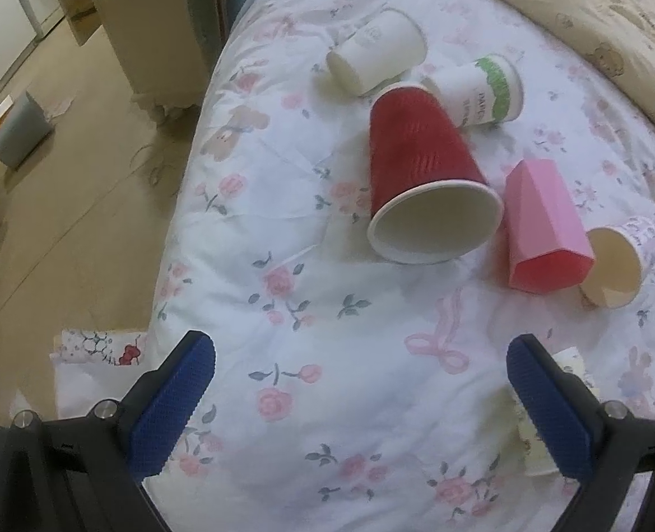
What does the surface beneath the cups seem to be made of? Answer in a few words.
Printed fabric, like a bedsheet
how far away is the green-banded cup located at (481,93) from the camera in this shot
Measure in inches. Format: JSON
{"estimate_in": 9.9}
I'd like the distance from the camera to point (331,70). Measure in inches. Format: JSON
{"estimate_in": 11.8}
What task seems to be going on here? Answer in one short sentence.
A two-jawed gripper seems to be about to pick up or sort cups lying on a bed.
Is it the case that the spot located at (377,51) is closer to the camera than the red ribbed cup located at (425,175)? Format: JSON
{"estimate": false}
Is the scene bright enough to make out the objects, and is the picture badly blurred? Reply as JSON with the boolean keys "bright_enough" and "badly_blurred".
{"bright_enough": true, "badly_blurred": false}
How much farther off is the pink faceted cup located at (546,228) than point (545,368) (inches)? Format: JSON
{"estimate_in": 4.6}
